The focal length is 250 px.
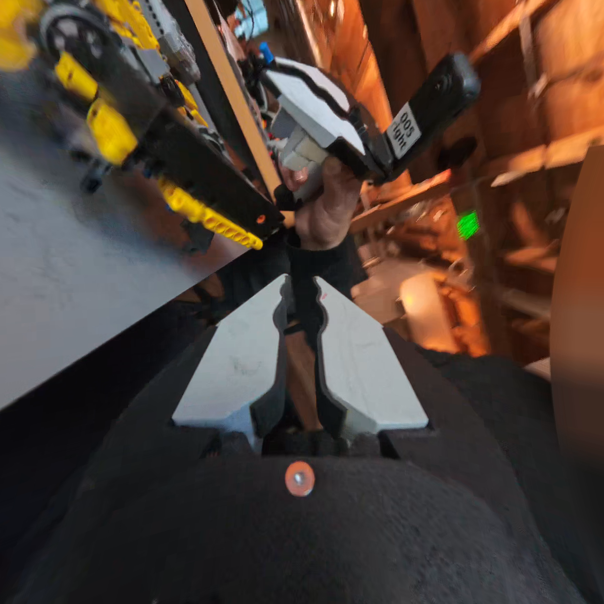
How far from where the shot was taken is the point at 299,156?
0.730 feet

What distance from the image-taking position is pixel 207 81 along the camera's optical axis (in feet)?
1.759

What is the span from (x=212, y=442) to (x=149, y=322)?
0.144 metres

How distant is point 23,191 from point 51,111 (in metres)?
0.060

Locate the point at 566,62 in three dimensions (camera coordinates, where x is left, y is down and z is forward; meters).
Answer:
(-2.352, -2.128, 2.251)

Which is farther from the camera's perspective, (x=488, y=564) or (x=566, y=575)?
(x=566, y=575)

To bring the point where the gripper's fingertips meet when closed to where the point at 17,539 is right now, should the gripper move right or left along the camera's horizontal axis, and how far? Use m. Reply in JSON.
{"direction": "left", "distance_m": 0.110}

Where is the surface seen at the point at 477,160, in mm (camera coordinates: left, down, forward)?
(-2384, -1926, 3444)

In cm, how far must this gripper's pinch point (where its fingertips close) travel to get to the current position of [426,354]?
26.4

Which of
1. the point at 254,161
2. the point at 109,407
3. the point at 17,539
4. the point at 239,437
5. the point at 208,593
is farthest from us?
the point at 254,161

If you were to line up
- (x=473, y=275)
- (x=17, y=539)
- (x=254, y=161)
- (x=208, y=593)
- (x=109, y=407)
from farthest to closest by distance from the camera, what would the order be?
(x=473, y=275)
(x=254, y=161)
(x=109, y=407)
(x=17, y=539)
(x=208, y=593)

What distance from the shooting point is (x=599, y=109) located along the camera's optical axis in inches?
85.16

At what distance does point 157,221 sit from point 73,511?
162 millimetres

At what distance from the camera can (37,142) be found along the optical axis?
10.7 centimetres

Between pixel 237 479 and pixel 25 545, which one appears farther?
pixel 25 545

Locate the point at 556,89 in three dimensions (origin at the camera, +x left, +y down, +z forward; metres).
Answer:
(-2.403, -2.010, 2.397)

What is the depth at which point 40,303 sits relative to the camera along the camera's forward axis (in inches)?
3.28

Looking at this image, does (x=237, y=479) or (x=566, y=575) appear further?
(x=566, y=575)

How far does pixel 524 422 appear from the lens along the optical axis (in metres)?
0.226

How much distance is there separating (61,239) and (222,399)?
94 mm

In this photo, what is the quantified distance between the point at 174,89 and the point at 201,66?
371mm

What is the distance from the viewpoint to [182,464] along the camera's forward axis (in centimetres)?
5.5

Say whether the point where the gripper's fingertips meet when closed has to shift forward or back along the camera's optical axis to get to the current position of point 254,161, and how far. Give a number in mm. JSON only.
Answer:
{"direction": "forward", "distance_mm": 423}

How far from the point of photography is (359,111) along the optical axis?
0.237 m

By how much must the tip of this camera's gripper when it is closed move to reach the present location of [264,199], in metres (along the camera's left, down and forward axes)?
(0.023, -0.049, 0.007)

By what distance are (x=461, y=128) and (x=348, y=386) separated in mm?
4522

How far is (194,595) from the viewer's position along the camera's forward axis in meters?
0.037
